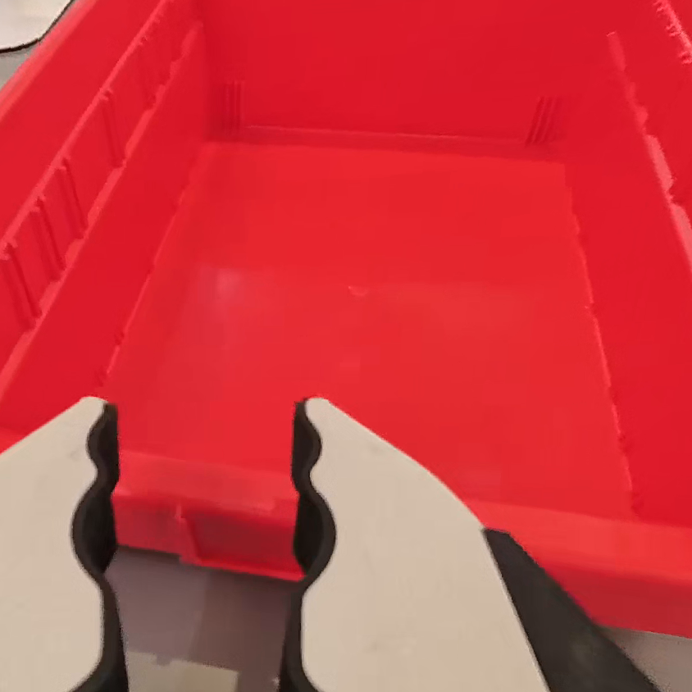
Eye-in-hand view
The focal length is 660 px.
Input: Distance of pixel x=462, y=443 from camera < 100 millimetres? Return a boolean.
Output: False
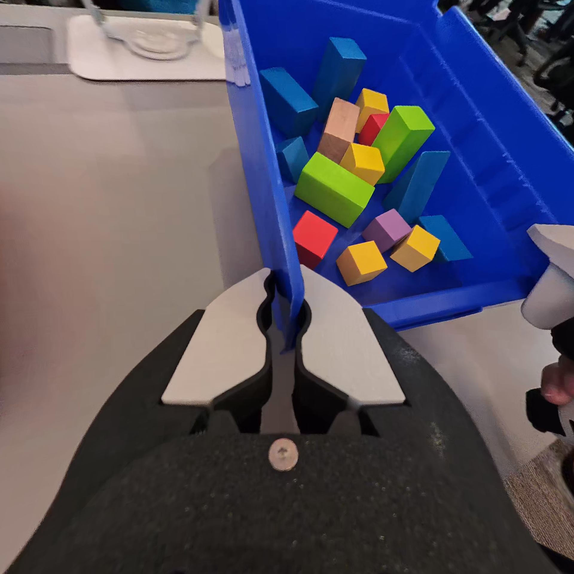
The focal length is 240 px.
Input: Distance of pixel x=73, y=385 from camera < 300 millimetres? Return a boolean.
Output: True
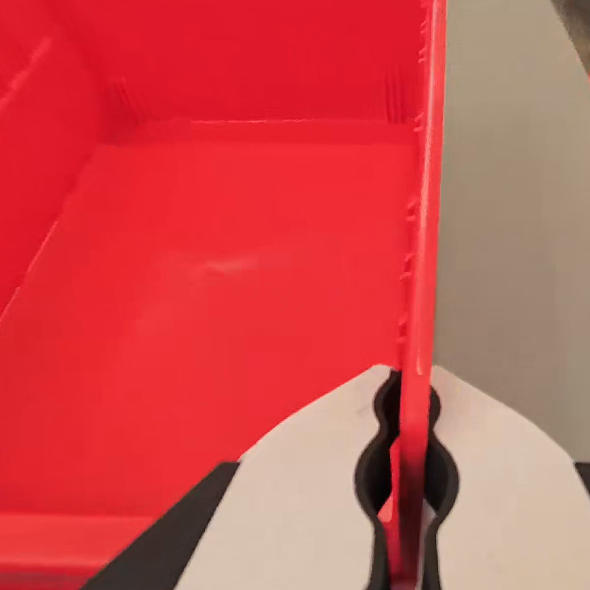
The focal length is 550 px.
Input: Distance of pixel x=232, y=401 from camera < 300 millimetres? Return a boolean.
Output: True
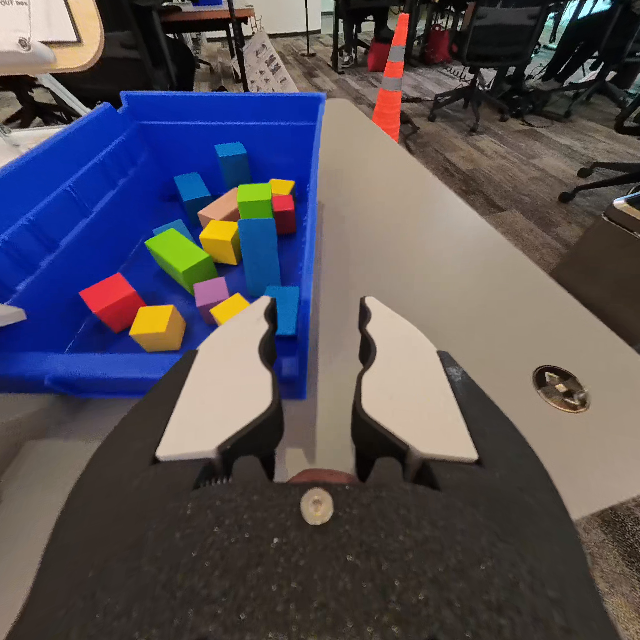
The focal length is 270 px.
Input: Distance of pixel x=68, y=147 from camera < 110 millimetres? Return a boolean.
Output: False
